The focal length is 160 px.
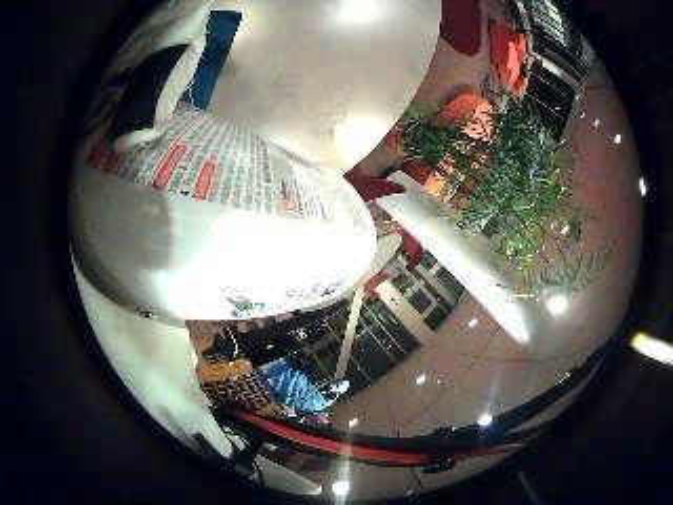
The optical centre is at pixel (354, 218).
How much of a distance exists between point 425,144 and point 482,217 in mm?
599

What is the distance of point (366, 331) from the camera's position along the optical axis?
388.5 centimetres

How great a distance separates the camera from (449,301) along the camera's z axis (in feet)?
13.11

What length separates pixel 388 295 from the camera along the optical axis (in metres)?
4.48

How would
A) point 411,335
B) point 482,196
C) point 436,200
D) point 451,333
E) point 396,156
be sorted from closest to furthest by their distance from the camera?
point 482,196 < point 436,200 < point 396,156 < point 451,333 < point 411,335

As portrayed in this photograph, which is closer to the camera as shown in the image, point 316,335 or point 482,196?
point 482,196

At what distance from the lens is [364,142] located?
1.262 ft

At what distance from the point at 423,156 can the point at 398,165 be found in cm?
88.1

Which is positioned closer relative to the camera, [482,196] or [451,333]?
[482,196]

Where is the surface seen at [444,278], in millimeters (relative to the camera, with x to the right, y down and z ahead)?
(2948, 2302, 4558)

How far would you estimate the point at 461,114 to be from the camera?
176.8 cm

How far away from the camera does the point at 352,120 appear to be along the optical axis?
32.6 cm

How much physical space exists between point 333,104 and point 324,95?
2.6cm

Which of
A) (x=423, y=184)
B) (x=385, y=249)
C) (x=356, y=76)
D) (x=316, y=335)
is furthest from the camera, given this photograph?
(x=316, y=335)

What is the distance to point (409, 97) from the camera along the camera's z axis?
366 mm

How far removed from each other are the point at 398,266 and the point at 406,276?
51.1 cm

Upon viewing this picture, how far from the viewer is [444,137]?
971 millimetres

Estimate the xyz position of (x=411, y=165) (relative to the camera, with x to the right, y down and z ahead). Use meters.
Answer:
(0.757, -0.606, 2.065)

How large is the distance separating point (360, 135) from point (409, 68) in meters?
0.22

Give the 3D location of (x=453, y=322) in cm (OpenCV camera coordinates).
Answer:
(273.7, 319.5, 337.0)

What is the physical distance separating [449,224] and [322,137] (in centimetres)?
148.0

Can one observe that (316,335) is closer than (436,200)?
No

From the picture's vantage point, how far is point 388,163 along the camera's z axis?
71.42 inches
